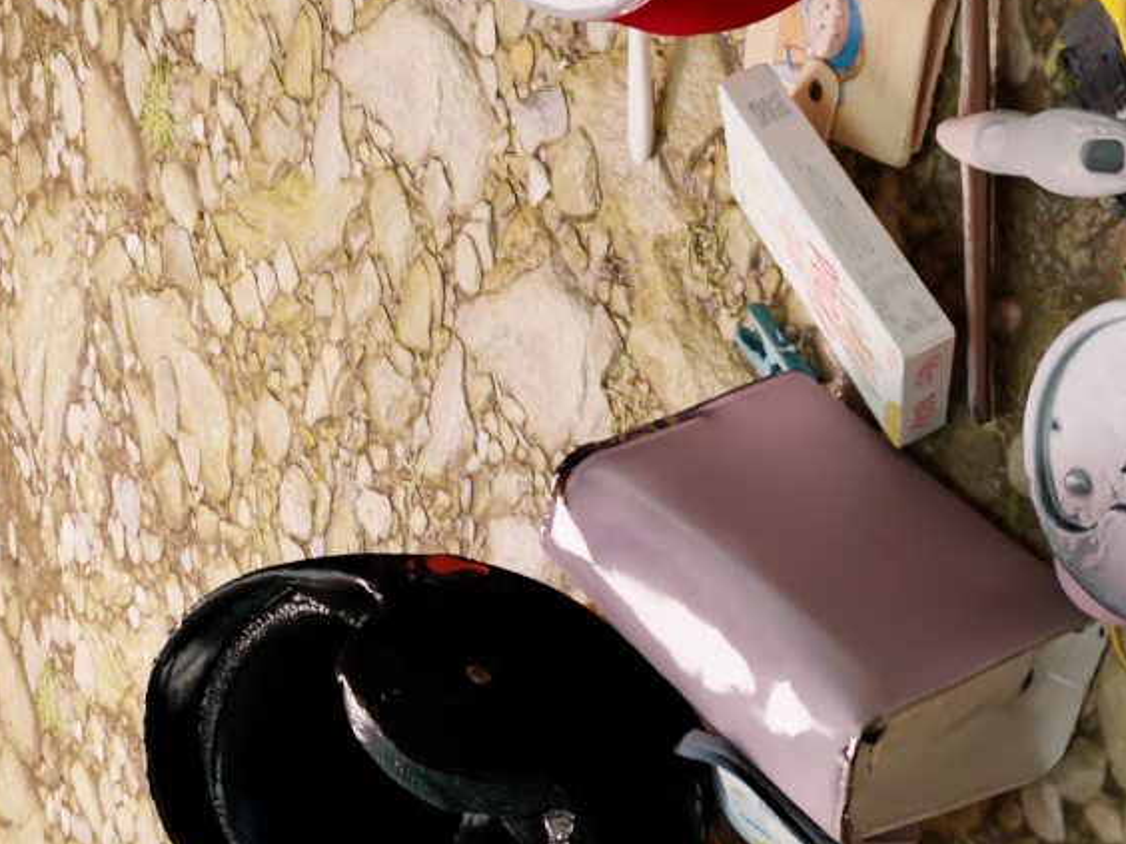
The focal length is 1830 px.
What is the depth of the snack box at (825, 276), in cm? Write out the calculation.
Opposite edges: (719, 85), (946, 422)
Actual size: about 17.4 cm
Apparent size = sqrt((946 - 719)^2 + (422 - 85)^2) = 406 px
Depth = focal length * actual size / apparent size = 1830 * 17.4 / 406 = 78.4 cm
